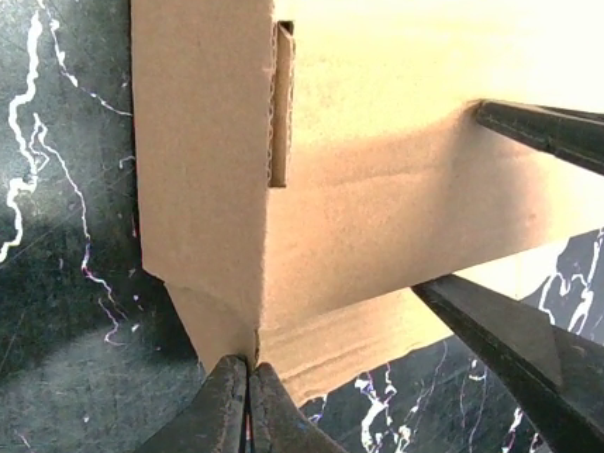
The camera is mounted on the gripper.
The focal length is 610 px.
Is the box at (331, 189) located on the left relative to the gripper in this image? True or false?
false
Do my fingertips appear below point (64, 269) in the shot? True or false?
true
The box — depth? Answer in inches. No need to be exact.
5
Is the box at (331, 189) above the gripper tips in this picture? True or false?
true
